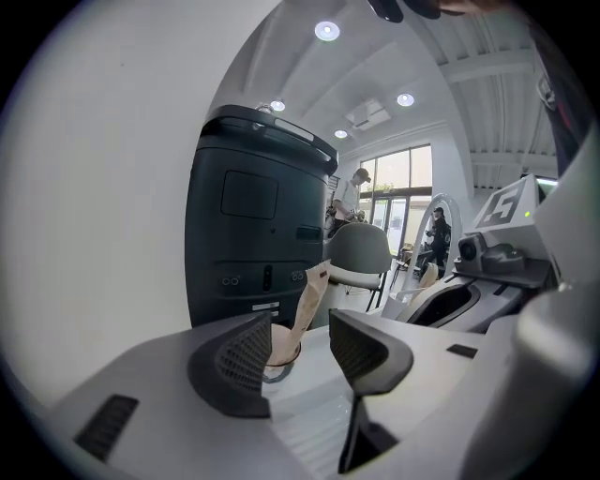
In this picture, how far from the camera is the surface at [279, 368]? 138 mm
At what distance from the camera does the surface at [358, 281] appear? 897 mm
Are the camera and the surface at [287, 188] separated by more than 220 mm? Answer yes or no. yes
